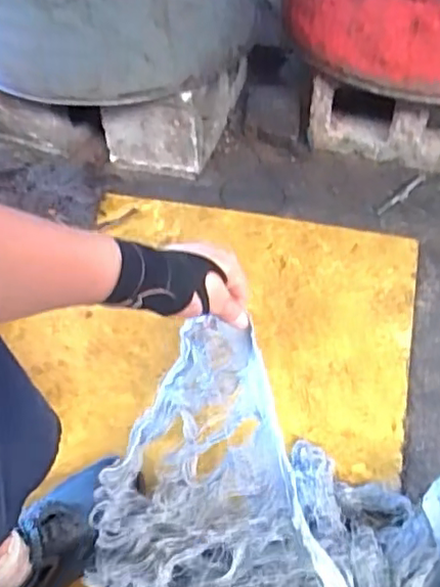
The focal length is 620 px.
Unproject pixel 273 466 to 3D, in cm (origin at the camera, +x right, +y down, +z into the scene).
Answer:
(4.6, 14.6, 51.4)

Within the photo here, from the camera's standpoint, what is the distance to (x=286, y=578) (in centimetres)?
48.0

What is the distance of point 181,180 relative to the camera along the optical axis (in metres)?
1.205

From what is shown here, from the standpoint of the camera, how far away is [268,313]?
0.993 metres

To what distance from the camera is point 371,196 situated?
114.2 cm

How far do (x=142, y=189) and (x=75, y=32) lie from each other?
0.331 metres

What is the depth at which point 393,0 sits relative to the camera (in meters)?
0.943

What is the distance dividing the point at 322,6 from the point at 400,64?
15.8 cm

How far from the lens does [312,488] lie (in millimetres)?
703

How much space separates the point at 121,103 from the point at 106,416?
529 mm

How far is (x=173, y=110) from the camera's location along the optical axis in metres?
1.096

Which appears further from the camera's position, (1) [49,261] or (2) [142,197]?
(2) [142,197]

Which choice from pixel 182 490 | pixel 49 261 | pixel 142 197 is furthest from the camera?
pixel 142 197

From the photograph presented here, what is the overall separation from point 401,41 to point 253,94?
39.4cm

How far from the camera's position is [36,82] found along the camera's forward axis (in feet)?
3.494

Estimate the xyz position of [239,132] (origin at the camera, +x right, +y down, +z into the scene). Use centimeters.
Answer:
(4.2, -32.4, 126.1)

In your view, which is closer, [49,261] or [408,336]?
[49,261]

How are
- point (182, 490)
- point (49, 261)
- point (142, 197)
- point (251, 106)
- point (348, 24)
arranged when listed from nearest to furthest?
point (49, 261) → point (182, 490) → point (348, 24) → point (142, 197) → point (251, 106)

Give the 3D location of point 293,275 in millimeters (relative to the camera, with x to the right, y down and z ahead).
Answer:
(124, -30, 1036)

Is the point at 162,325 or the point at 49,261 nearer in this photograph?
the point at 49,261

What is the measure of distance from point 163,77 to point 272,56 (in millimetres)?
452

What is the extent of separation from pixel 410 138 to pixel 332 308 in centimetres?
40.4

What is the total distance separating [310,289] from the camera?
1013 millimetres
